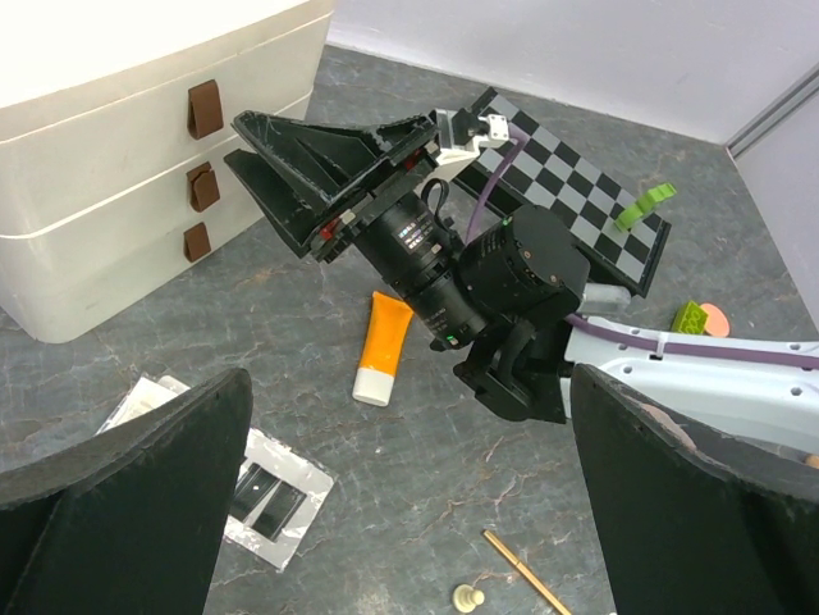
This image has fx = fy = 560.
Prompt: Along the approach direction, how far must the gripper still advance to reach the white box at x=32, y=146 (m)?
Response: 0.157

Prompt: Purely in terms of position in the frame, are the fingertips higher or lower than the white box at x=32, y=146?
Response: lower

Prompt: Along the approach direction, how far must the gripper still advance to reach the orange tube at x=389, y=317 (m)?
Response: 0.264

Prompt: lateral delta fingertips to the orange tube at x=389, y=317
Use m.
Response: 0.022 to the left

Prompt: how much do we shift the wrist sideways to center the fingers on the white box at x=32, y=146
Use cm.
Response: 18.8 to the left

